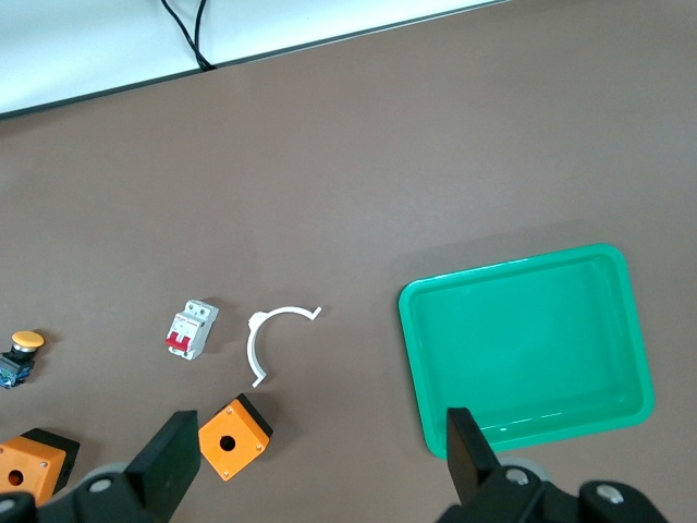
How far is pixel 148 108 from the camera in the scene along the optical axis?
649 millimetres

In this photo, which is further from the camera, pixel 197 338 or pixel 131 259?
pixel 131 259

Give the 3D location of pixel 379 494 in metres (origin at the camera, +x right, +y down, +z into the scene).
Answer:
(0.043, 0.349, 0.632)

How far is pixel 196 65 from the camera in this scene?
64.8cm

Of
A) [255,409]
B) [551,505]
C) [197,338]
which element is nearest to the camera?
[551,505]

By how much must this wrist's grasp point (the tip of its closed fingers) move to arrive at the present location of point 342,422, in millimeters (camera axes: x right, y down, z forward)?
(-2, 180, 471)

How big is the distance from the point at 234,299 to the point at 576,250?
512mm

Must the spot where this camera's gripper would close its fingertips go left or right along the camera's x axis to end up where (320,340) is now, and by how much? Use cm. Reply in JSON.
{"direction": "left", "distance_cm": 3.5}

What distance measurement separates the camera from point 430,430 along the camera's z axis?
2.009ft

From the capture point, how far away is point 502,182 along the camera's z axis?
0.632 meters

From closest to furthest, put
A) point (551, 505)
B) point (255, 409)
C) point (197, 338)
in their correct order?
point (551, 505)
point (197, 338)
point (255, 409)

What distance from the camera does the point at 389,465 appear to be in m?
0.632

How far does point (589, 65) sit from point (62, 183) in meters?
0.829

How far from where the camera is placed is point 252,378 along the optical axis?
2.100 feet

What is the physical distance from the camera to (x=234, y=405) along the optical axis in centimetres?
58.9

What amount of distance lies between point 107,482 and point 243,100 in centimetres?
62.8

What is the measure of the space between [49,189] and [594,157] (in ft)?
2.748

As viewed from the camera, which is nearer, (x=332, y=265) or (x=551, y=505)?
(x=551, y=505)

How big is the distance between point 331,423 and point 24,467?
43.4 centimetres

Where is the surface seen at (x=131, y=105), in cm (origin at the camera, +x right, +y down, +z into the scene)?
(-34.2, -24.6, 64.9)

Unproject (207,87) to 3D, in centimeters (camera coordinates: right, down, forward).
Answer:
(-22.2, -27.1, 64.6)

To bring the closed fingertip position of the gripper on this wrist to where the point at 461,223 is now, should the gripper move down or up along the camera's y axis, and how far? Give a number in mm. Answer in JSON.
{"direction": "up", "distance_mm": 119}

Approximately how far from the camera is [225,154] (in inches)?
25.36

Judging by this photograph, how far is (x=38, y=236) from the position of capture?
0.651 meters

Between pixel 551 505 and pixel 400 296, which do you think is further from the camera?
pixel 400 296

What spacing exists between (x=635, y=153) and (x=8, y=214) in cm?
96.8

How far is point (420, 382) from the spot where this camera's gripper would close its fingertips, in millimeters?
477
